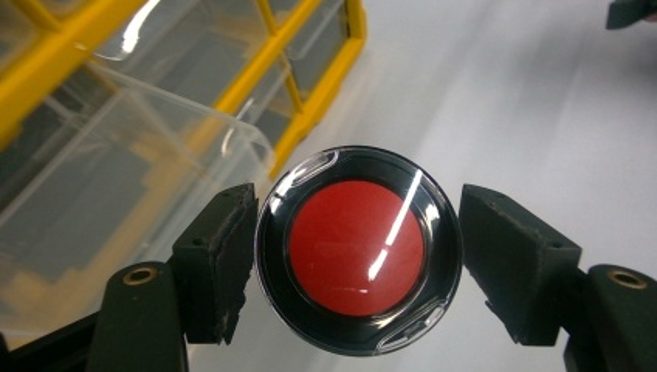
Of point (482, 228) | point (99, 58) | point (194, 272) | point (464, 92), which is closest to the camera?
point (194, 272)

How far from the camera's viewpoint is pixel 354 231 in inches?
3.30

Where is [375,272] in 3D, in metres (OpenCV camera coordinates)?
(0.011, 0.021, 0.081)

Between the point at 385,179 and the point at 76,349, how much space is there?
7.4 centimetres

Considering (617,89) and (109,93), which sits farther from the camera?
(617,89)

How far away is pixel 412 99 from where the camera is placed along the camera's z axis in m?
0.37

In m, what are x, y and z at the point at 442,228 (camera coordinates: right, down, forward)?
(0.029, 0.011, 0.085)

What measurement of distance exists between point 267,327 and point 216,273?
0.24 metres

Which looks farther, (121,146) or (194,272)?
(121,146)

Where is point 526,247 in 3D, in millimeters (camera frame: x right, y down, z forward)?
(41, 13, 69)

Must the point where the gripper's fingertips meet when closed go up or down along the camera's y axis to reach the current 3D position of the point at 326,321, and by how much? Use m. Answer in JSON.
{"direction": "down", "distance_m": 0.024}

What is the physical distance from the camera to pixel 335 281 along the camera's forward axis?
3.16 inches

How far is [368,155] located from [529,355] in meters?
0.25

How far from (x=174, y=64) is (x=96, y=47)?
0.05 m

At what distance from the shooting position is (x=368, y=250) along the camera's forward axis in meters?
0.08

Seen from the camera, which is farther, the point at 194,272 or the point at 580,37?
the point at 580,37

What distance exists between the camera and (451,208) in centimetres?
8.7

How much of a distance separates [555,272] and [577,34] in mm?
430

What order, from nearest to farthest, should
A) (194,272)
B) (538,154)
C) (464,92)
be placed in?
(194,272)
(538,154)
(464,92)

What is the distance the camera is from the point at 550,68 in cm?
36.0

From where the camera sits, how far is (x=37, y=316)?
0.15m

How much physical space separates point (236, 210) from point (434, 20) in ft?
1.41

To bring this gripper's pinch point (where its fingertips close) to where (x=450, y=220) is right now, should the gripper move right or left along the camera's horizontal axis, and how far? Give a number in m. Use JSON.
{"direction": "right", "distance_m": 0.021}

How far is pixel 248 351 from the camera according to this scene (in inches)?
10.94

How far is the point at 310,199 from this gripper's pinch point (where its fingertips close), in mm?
30

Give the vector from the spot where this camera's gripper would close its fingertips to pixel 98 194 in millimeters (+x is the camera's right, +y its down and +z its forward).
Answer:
(-121, -3, 48)

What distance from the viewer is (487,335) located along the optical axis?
0.26 meters
